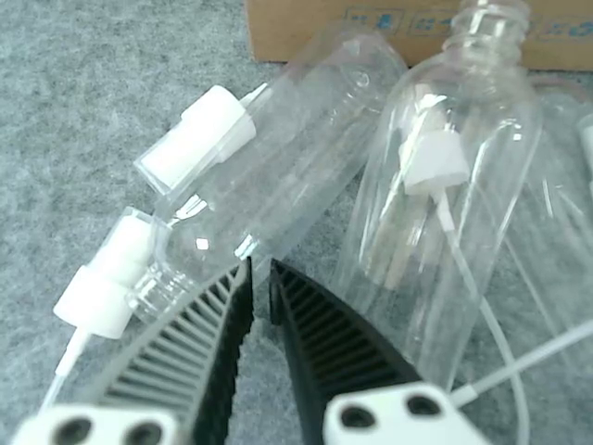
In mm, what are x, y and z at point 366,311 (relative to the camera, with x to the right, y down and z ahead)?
(25, 30, 148)

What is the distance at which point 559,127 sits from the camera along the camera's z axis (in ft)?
0.572

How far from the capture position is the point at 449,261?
0.506 ft

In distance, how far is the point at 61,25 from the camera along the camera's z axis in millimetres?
202

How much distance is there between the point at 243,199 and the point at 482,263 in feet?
0.304

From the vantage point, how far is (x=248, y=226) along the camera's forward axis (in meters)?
0.154

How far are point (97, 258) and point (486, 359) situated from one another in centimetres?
14.0

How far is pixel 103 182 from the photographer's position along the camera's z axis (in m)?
0.174

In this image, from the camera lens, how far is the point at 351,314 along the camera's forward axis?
0.343 ft

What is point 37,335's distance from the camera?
156 millimetres

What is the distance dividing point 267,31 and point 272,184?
57 mm

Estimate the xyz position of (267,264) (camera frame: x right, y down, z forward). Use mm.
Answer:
(-10, 15, 155)

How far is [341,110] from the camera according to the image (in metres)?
0.167

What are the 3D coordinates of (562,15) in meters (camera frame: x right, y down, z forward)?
(0.090, -0.071, 0.141)

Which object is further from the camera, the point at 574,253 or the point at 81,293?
the point at 574,253

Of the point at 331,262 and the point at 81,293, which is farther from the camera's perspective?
the point at 331,262

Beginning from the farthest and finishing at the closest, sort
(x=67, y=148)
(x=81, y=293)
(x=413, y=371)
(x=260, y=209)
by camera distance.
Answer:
(x=67, y=148), (x=260, y=209), (x=81, y=293), (x=413, y=371)

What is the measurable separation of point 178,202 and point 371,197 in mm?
72

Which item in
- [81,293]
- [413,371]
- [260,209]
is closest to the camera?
[413,371]

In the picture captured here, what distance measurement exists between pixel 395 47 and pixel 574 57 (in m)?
0.072

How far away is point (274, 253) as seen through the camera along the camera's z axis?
0.157 metres

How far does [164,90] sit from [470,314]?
15.8 cm

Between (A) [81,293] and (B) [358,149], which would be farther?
(B) [358,149]
